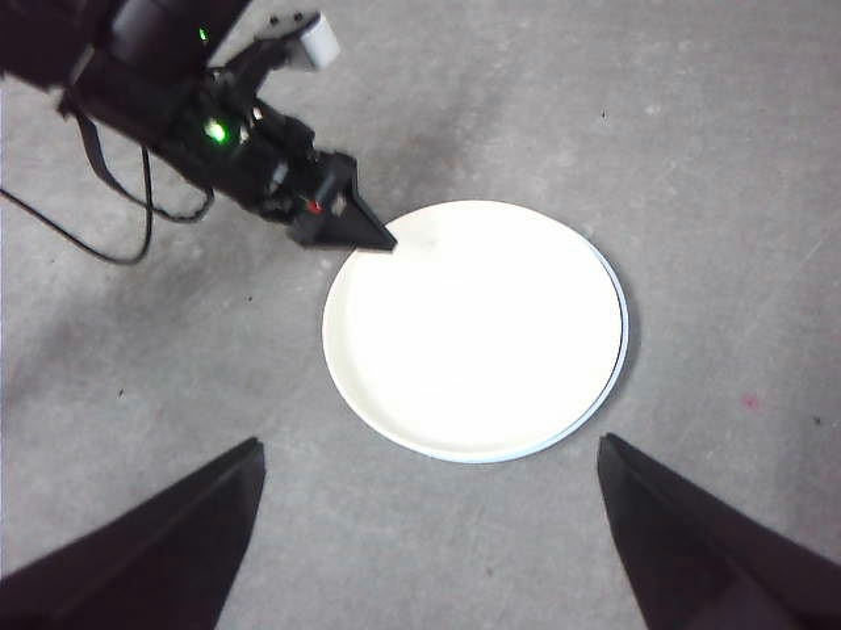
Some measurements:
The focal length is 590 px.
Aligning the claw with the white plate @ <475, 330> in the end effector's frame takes 32 millimetres to the right and 94 millimetres down.
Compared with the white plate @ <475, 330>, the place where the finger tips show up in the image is lower.
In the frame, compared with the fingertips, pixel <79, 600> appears lower.
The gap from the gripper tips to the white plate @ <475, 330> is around 307 millimetres.
